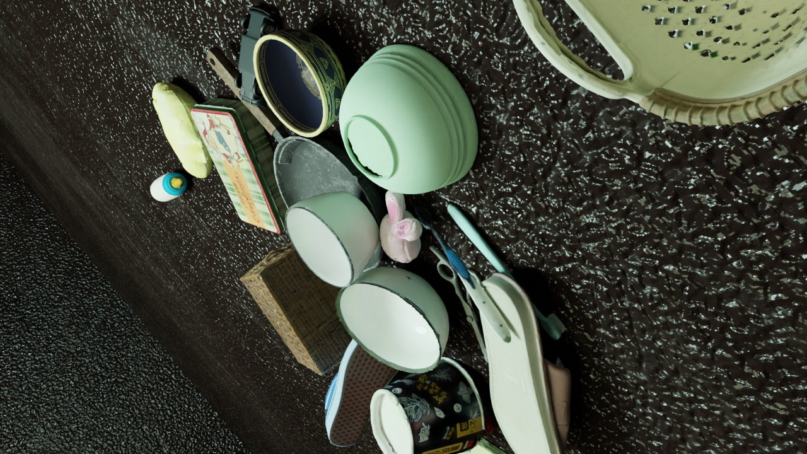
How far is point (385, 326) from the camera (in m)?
0.710
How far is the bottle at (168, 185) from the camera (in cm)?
115.1
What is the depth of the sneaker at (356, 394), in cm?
88.0
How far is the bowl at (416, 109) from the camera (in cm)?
56.3
